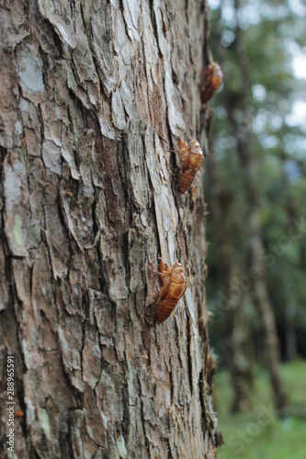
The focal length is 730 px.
The longest visible dimension of the cicada shell at pixel (170, 289) is 1.2 inches.
The cicada shell at pixel (170, 289) is at a depth of 14.1 inches.
The physical width of the cicada shell at pixel (170, 289) comes out to 0.4 inches.
